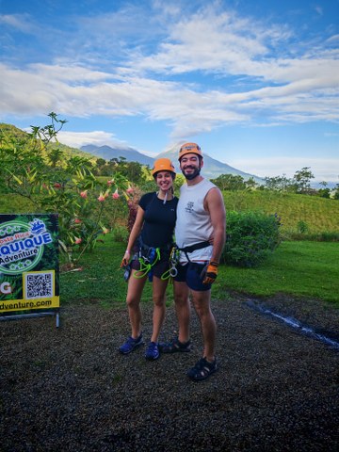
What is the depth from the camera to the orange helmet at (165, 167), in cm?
263.3
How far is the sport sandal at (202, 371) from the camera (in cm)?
253.4
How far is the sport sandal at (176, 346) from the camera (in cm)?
290.8
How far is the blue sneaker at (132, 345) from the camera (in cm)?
293.0
